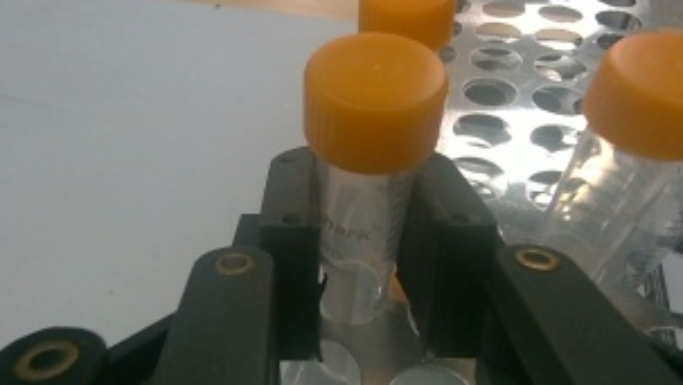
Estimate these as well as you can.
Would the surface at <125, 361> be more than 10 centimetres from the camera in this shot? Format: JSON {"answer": false}
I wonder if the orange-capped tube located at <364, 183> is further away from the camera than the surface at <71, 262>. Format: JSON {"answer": false}
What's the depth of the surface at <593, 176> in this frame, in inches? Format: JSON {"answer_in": 3.2}
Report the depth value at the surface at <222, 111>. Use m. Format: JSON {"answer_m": 0.297}
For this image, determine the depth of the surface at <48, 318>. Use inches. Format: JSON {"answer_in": 7.6}
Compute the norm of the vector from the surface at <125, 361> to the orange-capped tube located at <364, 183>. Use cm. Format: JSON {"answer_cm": 4.2}
